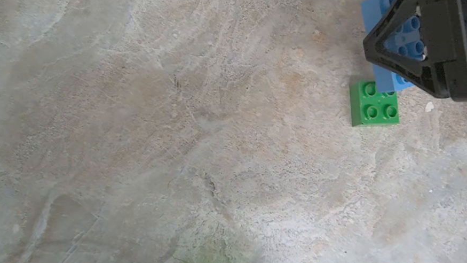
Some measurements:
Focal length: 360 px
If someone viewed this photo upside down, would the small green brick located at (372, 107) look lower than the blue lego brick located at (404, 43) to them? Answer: No
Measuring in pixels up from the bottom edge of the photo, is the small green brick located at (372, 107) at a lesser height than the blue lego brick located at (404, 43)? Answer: Yes
